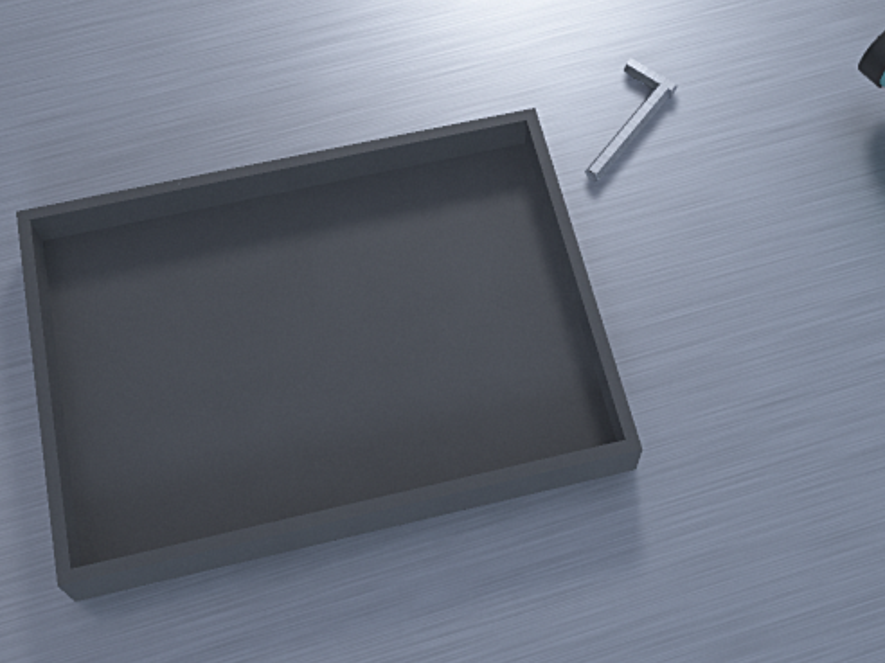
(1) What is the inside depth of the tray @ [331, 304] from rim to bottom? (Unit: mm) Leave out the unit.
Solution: 20
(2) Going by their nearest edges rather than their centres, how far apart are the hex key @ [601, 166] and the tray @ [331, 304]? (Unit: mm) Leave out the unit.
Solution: 19
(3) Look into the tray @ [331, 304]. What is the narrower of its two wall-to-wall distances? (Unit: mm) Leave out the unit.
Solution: 167
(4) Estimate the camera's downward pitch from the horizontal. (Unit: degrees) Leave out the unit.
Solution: 65
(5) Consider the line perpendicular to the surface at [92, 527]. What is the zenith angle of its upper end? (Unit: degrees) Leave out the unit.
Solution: 0
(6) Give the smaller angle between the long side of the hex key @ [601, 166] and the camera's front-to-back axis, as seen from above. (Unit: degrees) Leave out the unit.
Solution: 40
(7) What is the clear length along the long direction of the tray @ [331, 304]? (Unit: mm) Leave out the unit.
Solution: 234
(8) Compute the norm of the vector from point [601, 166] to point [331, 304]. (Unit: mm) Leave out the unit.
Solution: 147
